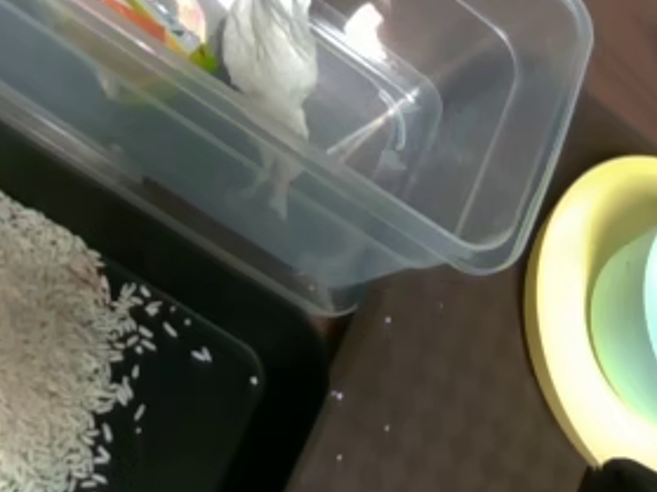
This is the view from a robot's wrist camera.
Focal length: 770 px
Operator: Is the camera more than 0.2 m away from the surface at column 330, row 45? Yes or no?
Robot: yes
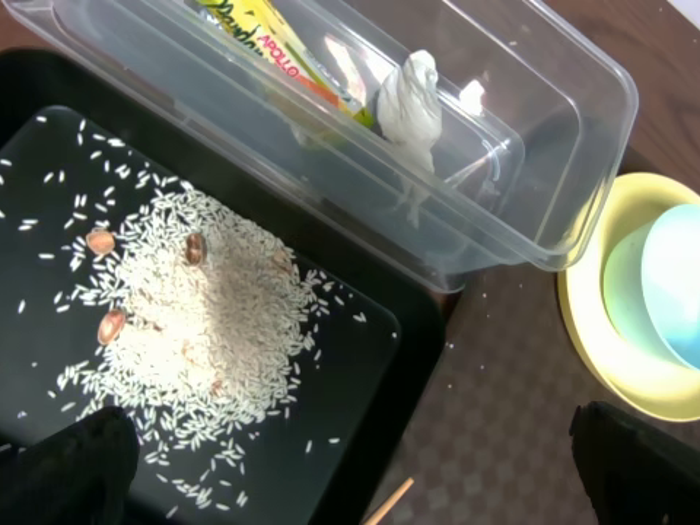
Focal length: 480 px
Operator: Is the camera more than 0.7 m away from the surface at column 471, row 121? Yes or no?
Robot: no
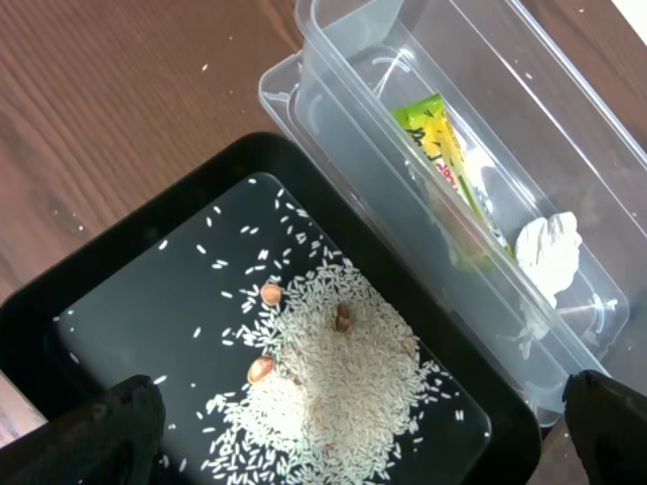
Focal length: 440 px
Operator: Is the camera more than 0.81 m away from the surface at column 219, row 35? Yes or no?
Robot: no
